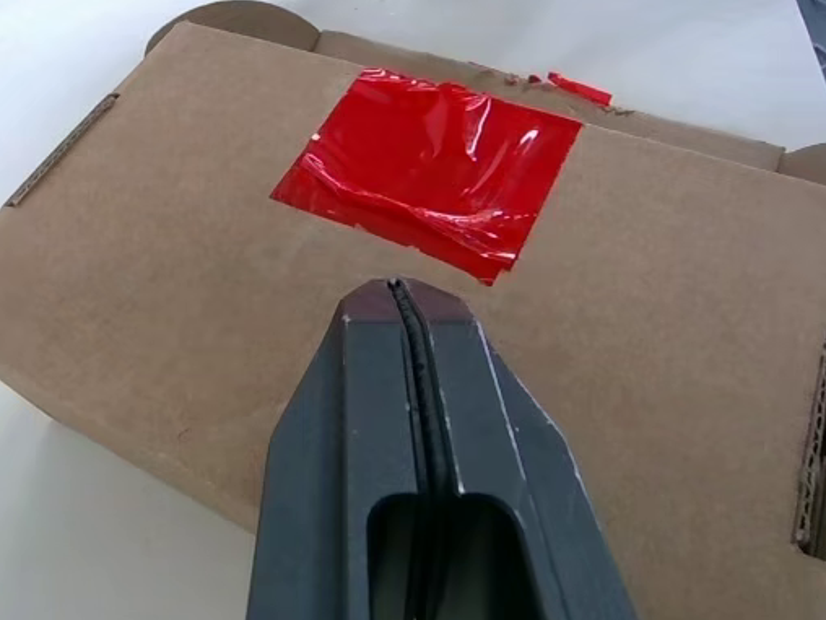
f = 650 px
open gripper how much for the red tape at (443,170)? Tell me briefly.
Looks like 1.8 in.
